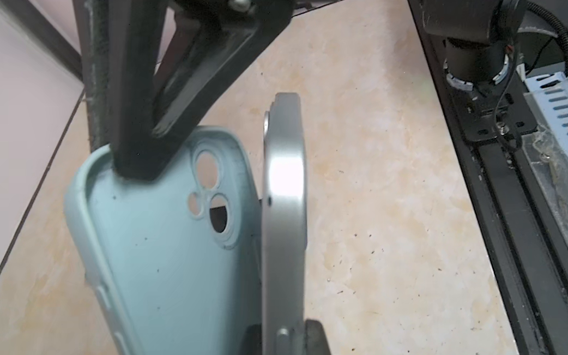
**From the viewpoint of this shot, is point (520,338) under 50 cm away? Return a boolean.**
True

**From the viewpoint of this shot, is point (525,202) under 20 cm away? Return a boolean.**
False

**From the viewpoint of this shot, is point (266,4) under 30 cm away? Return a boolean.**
True

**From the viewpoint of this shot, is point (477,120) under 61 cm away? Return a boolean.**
True

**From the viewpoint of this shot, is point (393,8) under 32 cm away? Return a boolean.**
False

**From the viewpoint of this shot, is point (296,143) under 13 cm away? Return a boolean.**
True

